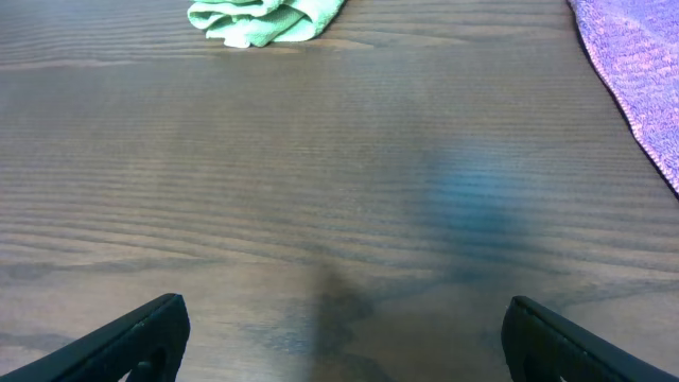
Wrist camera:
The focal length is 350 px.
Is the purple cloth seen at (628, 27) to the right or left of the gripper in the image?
right
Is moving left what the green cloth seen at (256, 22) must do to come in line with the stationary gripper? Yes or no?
no
